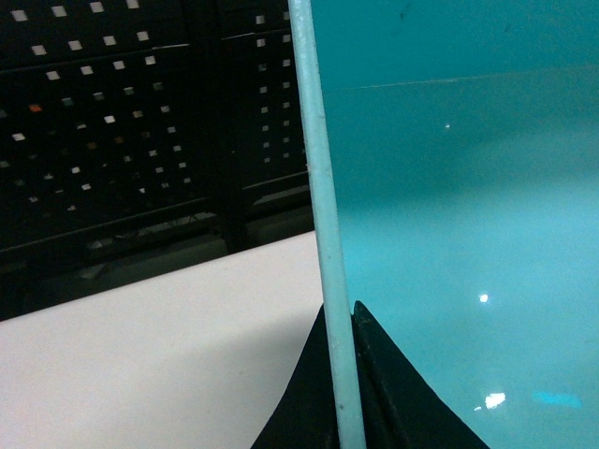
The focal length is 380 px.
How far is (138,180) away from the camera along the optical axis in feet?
1.877

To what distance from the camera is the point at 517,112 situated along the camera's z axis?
18.5 centimetres

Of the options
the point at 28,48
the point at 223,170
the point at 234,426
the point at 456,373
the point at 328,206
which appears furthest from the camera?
the point at 223,170

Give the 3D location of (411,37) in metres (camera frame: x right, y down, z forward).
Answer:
(0.041, -0.077, 0.149)

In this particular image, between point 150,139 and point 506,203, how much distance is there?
0.515 meters

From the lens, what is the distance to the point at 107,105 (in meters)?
0.499

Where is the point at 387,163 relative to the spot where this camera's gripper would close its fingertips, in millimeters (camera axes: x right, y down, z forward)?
(28, -55, 74)

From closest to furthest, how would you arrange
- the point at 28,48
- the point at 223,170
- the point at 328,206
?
the point at 328,206 → the point at 28,48 → the point at 223,170

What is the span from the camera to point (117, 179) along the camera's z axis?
563 millimetres

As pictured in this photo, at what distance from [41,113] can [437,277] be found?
1.707 ft

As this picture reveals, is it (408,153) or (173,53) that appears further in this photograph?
(173,53)

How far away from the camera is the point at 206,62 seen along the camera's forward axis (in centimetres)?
52.7

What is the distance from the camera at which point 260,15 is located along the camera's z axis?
21.81 inches

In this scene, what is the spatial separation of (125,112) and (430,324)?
0.518 meters

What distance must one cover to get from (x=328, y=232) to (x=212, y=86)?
537 mm

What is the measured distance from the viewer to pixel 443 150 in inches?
7.02

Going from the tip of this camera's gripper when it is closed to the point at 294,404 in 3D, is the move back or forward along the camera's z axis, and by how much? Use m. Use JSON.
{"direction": "back", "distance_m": 0.034}

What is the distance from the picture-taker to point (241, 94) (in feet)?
1.875

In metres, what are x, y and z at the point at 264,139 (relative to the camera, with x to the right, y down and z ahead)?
(-0.072, -0.155, 0.628)

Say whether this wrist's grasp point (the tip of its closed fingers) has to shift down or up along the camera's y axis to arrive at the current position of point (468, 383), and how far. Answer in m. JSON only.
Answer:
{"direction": "down", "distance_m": 0.044}

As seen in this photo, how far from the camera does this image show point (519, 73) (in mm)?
186

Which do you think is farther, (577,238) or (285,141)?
(285,141)

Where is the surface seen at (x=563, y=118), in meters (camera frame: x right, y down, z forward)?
(0.128, -0.058, 0.189)

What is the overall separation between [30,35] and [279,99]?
1.086 ft

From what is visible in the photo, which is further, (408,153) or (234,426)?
(234,426)

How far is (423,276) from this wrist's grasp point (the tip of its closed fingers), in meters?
0.082

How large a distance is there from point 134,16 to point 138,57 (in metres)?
0.047
